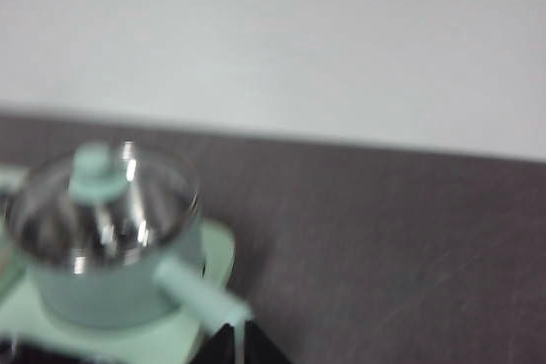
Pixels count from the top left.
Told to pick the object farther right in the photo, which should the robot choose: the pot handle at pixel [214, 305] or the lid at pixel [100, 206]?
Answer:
the pot handle
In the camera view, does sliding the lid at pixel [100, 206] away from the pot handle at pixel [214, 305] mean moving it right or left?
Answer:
left
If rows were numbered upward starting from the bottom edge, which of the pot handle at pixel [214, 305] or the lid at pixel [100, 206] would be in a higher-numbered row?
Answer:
the lid
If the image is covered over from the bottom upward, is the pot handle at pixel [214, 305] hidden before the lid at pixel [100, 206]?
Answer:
yes
